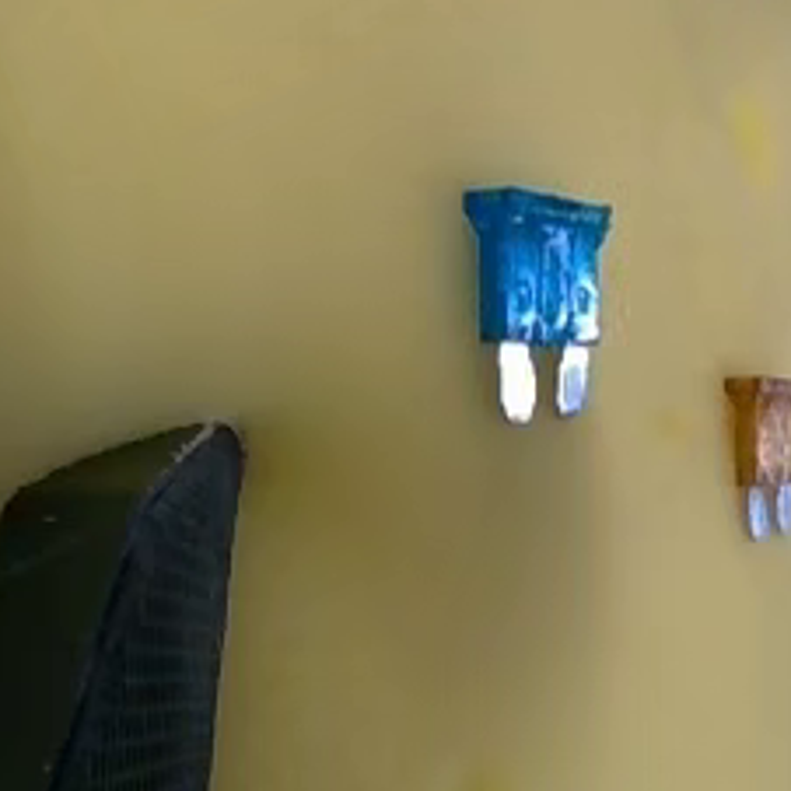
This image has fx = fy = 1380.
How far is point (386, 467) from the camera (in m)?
0.11
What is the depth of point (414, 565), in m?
0.11
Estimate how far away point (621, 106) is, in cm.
14.8
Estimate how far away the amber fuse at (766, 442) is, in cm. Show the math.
True size ≈ 1.9 cm
Endpoints: (766, 376), (766, 540)
Apparent size = 540 − 376 = 164 px
Depth = focal length × true size ÷ apparent size = 1380 × 1.9 ÷ 164 = 16.0 cm
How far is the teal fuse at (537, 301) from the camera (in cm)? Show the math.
True size ≈ 1.9 cm
Endpoints: (537, 190), (537, 407)
Apparent size = 407 − 190 = 217 px
Depth = focal length × true size ÷ apparent size = 1380 × 1.9 ÷ 217 = 12.1 cm
